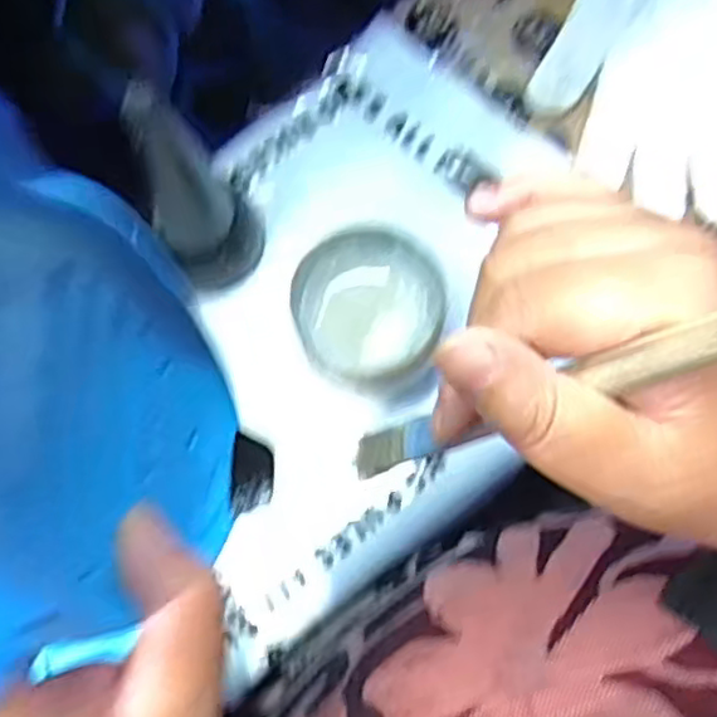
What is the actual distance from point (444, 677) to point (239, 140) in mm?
348

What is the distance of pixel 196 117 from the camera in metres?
0.522

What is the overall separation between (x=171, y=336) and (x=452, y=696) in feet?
0.496

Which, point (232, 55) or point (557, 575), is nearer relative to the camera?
point (557, 575)

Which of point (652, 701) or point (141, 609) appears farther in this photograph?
point (652, 701)

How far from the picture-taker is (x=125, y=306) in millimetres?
197

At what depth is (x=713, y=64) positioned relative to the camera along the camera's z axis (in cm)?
50.6

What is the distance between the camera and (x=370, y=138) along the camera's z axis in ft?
1.669

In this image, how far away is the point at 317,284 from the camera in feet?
1.441

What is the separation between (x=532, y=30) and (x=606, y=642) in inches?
15.74

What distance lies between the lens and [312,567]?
1.442ft

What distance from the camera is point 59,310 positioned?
0.553 ft

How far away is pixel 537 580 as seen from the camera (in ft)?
0.955

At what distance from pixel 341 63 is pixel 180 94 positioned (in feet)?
0.336

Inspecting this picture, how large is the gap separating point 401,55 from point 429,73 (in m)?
0.021

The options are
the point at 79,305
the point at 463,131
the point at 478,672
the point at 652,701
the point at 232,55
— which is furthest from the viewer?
the point at 232,55

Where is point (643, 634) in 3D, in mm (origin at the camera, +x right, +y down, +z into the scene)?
(94, 91, 254)

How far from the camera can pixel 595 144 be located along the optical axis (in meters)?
0.502

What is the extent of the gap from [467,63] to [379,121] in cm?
6.8

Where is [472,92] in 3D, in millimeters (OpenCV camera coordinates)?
(71, -161, 515)

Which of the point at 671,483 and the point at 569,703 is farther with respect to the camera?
the point at 569,703

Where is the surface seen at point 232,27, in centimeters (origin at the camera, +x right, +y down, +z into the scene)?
(-8.3, -21.7, 56.8)

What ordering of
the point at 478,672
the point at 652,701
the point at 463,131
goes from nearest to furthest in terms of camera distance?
the point at 652,701 < the point at 478,672 < the point at 463,131
